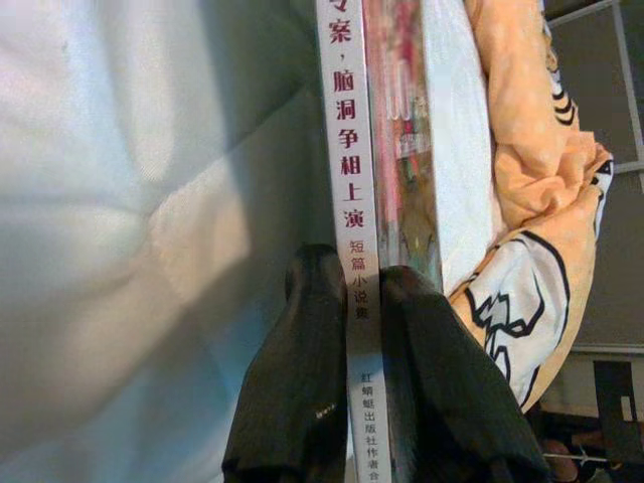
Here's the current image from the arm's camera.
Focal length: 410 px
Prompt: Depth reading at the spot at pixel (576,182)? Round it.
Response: 38 cm

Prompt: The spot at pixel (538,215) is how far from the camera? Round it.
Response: 37 cm

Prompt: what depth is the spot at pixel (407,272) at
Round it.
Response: 9 cm

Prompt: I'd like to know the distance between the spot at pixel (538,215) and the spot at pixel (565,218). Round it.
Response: 2 cm

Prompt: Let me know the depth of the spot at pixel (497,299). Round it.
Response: 30 cm

